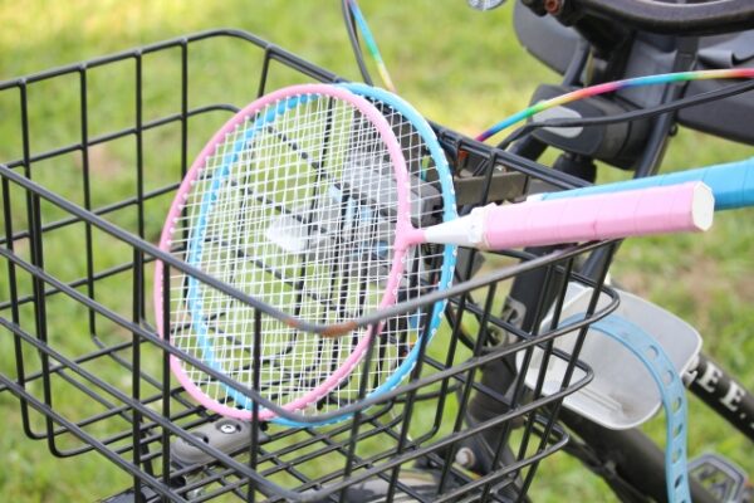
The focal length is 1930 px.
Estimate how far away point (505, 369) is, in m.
1.313
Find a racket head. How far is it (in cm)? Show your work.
Pixel: (422, 214)
Endpoints: (397, 385), (415, 108)
Size in pixels = √((415 - 397)² + (385 - 108)²) = 278 px
Real size ≈ 16.7 cm
Distance from the camera = focal length × real size / size in pixels = 1930 × 16.7 / 278 = 115.9 cm
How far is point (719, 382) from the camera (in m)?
1.480
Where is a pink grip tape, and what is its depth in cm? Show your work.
Pixel: (600, 218)
Endpoints: (484, 230), (713, 203)
Size in pixels = √((713 - 484)² + (230 - 203)²) = 231 px
Real size ≈ 12.3 cm
Distance from the camera = focal length × real size / size in pixels = 1930 × 12.3 / 231 = 102.8 cm
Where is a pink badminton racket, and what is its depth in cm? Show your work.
Pixel: (339, 243)
Endpoints: (158, 284), (698, 182)
Size in pixels = √((698 - 158)² + (284 - 182)²) = 550 px
Real size ≈ 35.1 cm
Distance from the camera = focal length × real size / size in pixels = 1930 × 35.1 / 550 = 123.2 cm
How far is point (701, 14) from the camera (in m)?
1.093
